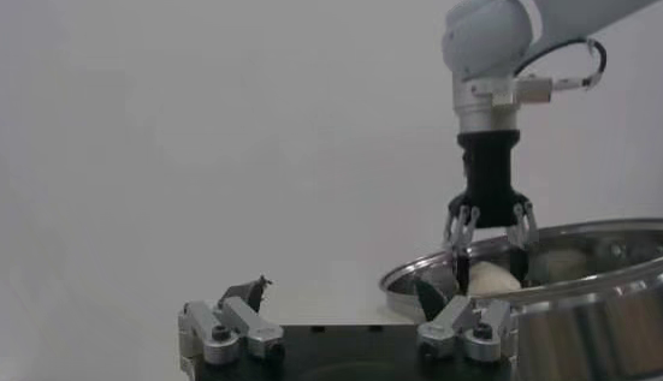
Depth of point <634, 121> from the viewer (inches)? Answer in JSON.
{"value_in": 29.8}
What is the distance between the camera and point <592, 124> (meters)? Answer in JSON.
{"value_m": 0.749}
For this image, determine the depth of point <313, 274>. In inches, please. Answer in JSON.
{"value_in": 27.6}
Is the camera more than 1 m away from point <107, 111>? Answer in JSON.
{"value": false}
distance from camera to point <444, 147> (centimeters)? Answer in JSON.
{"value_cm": 72.3}
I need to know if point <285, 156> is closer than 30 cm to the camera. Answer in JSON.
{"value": false}
